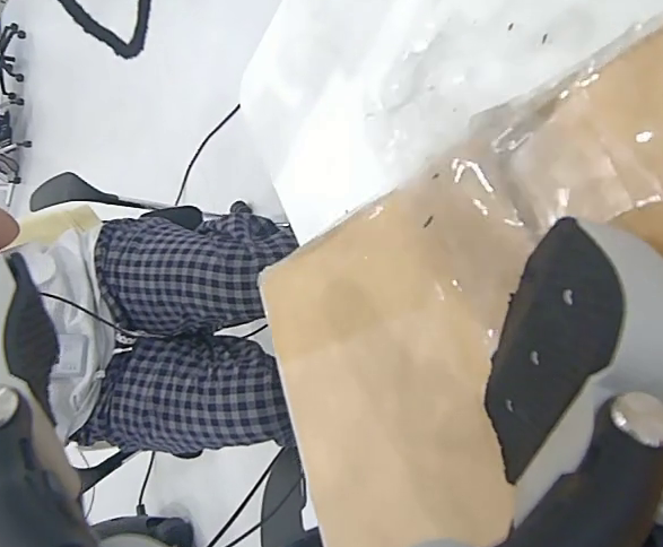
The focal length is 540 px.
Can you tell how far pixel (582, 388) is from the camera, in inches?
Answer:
3.1 in
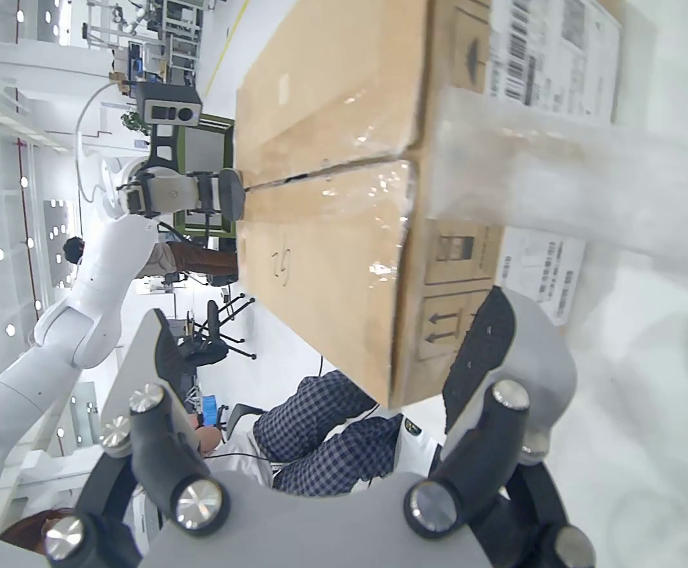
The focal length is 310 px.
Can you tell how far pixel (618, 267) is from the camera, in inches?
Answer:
7.8 in
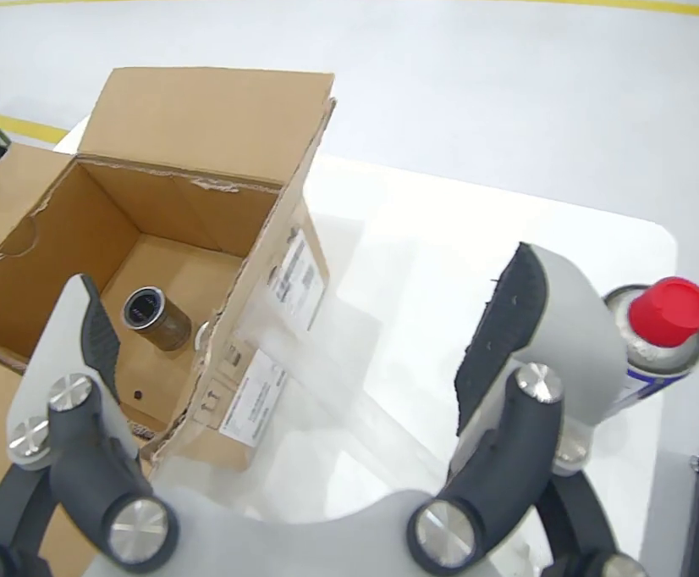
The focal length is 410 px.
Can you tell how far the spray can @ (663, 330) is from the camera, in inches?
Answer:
9.4 in
